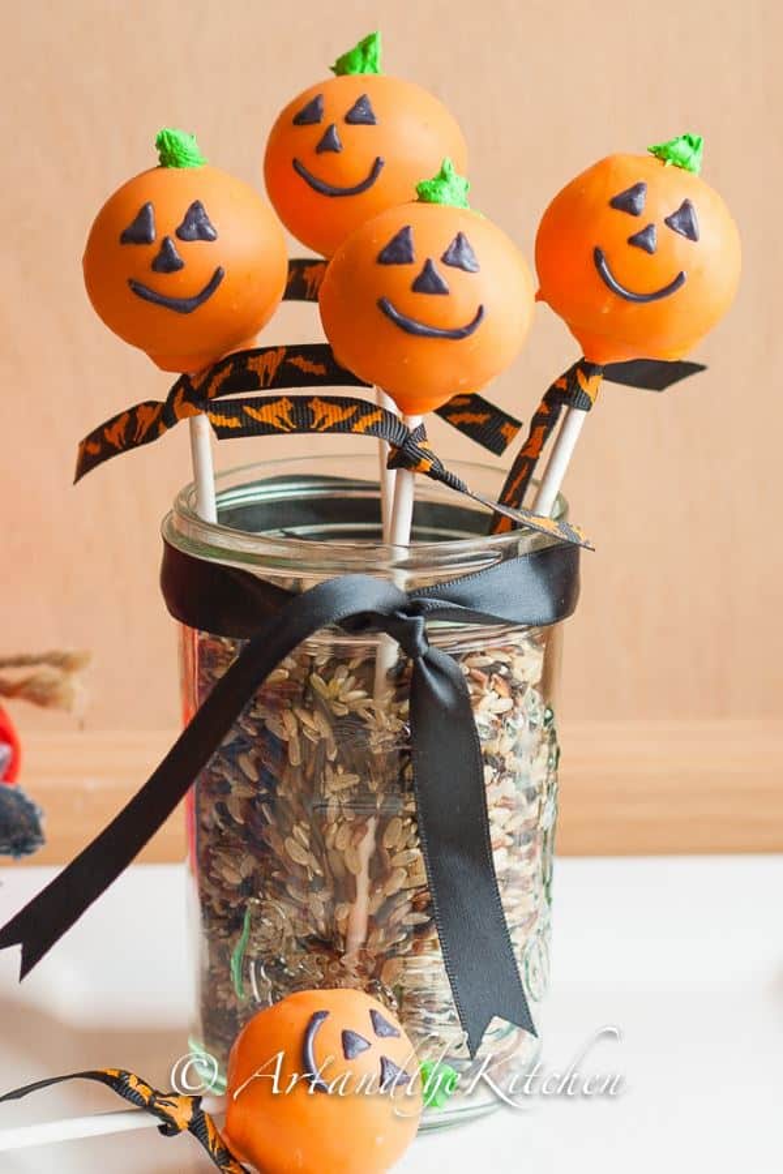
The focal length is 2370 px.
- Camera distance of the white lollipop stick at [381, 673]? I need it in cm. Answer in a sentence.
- The white lollipop stick at [381, 673] has a depth from the camera of 48.1 centimeters.
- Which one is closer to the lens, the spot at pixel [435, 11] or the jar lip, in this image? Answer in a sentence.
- Between the spot at pixel [435, 11] and the jar lip, the one closer to the camera is the jar lip.
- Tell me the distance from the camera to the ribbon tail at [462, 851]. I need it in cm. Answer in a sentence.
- Along the camera's viewing axis, the ribbon tail at [462, 851] is 47.9 centimeters out.
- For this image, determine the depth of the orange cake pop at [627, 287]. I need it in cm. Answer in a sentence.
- By my estimate, the orange cake pop at [627, 287] is 45.5 centimeters from the camera.
